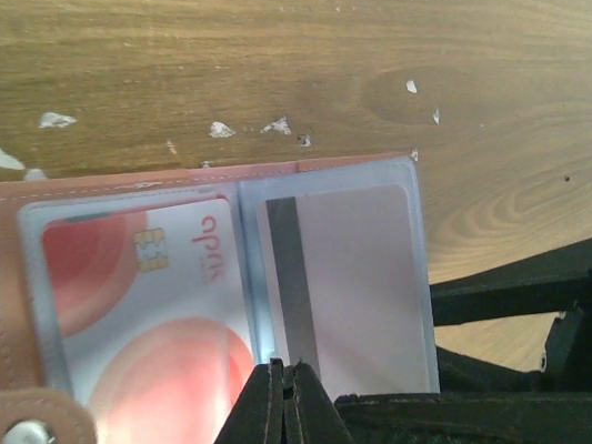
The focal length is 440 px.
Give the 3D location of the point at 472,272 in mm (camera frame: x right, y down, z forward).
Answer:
(95, 27, 237)

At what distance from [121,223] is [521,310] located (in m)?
0.11

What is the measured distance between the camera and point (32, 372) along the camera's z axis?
0.10 m

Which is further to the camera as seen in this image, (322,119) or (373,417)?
(322,119)

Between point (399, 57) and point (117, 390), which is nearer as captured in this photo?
point (117, 390)

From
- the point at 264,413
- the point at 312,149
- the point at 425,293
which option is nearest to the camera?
the point at 264,413

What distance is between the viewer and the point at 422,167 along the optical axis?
0.21 m

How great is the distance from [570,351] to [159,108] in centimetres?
13.6

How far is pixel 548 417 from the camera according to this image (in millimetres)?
76

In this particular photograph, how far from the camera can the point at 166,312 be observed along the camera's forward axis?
0.12m

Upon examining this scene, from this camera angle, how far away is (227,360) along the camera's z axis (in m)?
0.13

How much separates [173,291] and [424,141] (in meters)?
0.14

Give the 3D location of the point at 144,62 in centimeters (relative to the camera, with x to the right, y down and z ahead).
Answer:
(-4.5, -4.7, 12.9)

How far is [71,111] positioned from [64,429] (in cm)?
8.0

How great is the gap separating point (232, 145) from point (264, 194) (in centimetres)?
2.2

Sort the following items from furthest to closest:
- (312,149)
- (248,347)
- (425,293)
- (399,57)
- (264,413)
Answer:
(399,57) > (312,149) > (248,347) > (425,293) > (264,413)

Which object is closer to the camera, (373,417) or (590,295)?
(373,417)

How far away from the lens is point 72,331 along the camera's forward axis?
4.14 inches

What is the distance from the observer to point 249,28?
152 millimetres

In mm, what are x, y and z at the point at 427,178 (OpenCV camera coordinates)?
(63, -21, 213)

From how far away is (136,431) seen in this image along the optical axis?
0.377 ft

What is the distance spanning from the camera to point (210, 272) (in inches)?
5.12

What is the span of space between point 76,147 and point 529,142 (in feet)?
0.86
